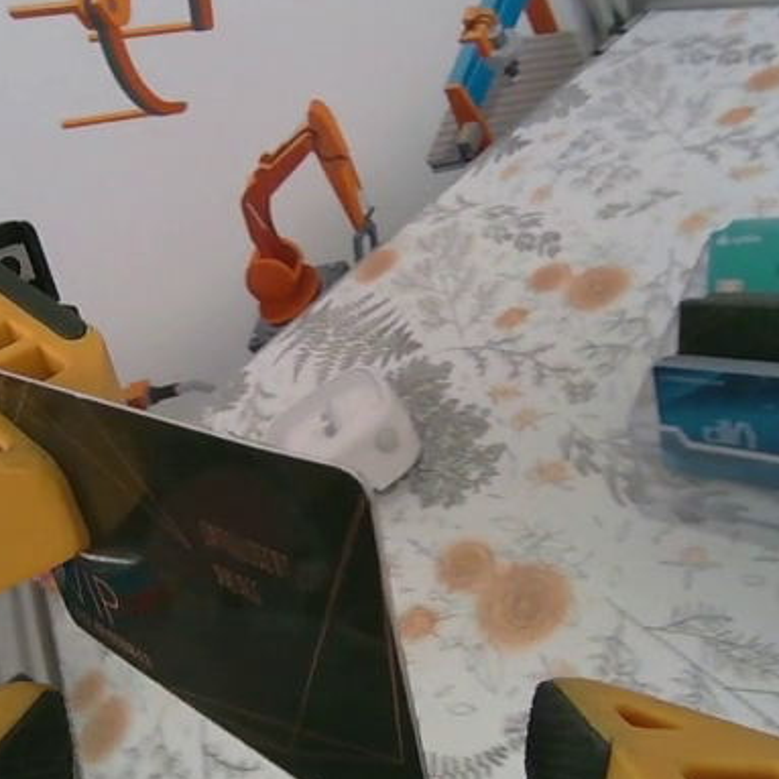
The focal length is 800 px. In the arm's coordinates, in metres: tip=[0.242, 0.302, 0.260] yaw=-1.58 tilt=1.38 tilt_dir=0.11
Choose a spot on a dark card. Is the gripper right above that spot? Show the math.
Dark card: pixel (226, 574)
Where the gripper would land: (303, 724)
Error right in the image ≈ -0.001 m
Error up in the image ≈ 0.013 m
Image right, in the arm's axes = (cos(yaw), sin(yaw)) = (cos(-1.58), sin(-1.58)) = (-0.009, -1.000)
Image up, in the arm's axes = (-sin(yaw), cos(yaw)) = (1.000, -0.009)
Move = error right × image right + error up × image up = -0.001 × (-0.009, -1.000) + 0.013 × (1.000, -0.009) = (0.013, 0.001) m
Target = tip + move = (0.242, 0.302) + (0.013, 0.001) = (0.255, 0.303) m
Length of the move = √(0.013² + 0.001²) = 0.013 m
Lined up (within 0.02 m)? 0.013 < 0.02, so yes
